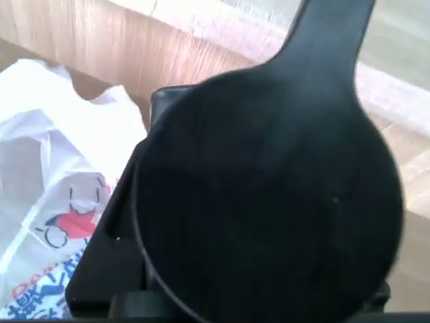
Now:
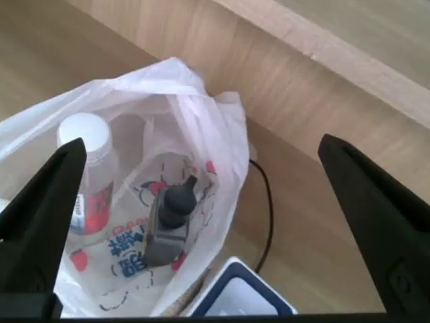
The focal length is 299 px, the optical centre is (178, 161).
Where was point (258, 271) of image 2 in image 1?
hidden
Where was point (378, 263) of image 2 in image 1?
on the gripper
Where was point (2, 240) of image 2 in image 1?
on the gripper
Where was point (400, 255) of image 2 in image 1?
on the gripper
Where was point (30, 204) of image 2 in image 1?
on the gripper
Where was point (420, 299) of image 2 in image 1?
on the gripper
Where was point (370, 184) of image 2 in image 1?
on the gripper
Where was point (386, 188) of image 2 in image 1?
on the gripper
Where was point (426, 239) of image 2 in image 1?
on the gripper
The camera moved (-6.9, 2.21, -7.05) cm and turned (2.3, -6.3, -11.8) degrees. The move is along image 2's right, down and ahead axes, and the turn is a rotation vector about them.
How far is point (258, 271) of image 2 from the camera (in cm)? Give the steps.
Same point in image 1: hidden, so can't triangulate
Estimated depth ≈ 41.4 cm
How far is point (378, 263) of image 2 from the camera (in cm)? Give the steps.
Same point in image 1: it moves with the camera, so can't triangulate
Estimated depth ≈ 8.9 cm
